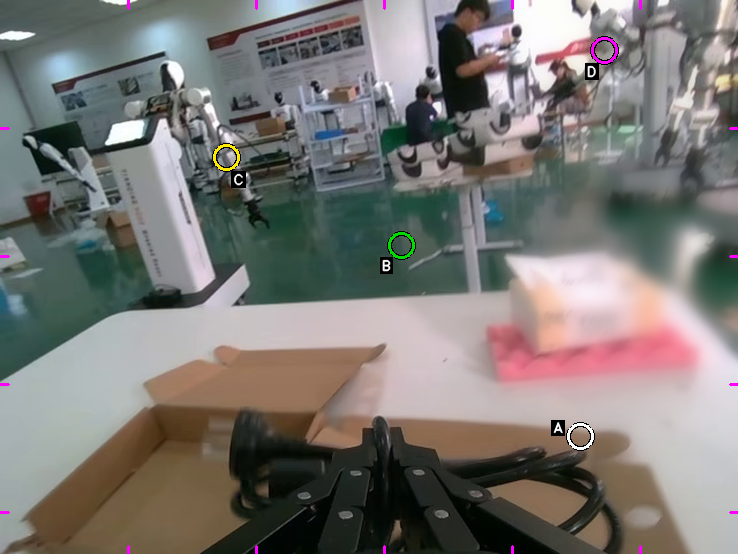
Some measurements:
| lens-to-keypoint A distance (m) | 0.4 |
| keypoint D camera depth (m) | 2.5 |
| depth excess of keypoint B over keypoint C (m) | 0.8 |
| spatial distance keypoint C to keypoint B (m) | 1.4 |
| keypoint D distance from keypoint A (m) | 2.7 |
